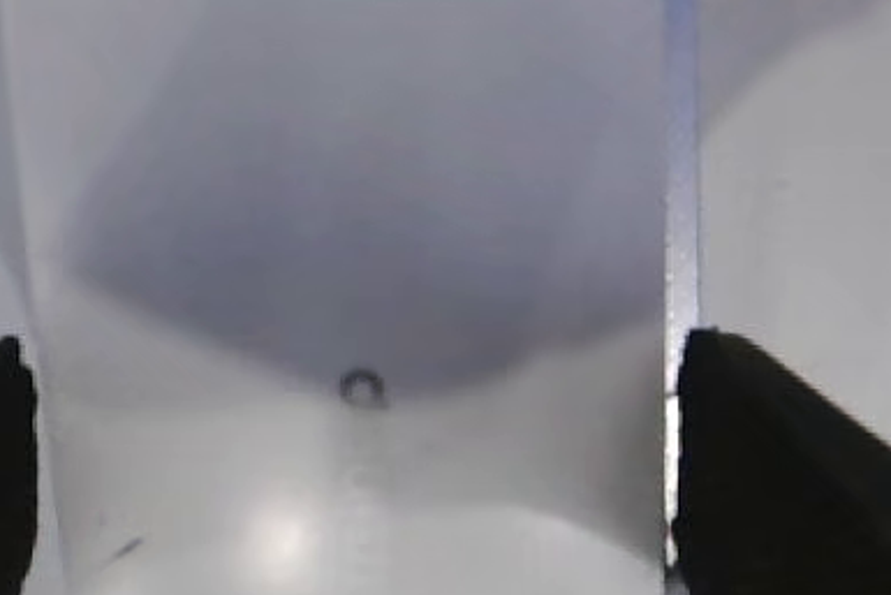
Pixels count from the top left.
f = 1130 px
Operator: From the tips of the fingers, how far is it to the eraser seen at <339, 119>? Tell me briefly.
Robot: That's about 3.2 centimetres.
